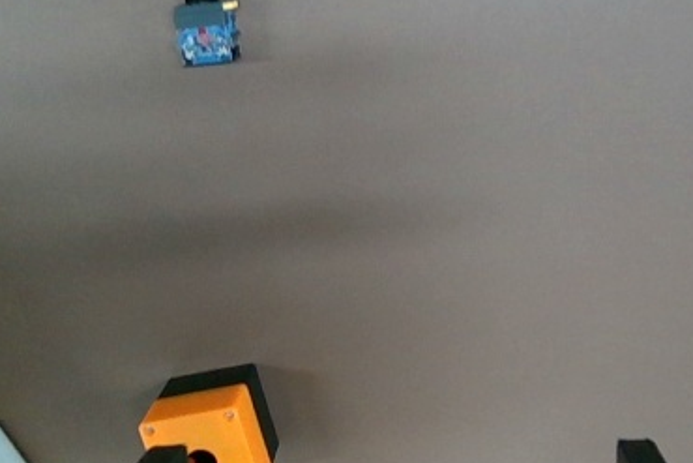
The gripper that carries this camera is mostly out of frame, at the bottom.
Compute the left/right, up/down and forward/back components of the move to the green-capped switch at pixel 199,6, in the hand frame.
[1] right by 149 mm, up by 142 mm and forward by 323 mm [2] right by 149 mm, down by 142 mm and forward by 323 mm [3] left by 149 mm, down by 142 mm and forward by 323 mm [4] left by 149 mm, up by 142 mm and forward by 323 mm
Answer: [4]
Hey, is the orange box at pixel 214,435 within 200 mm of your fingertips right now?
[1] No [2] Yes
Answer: [1]
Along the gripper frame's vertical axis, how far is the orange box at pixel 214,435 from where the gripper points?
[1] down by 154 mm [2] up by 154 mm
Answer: [1]
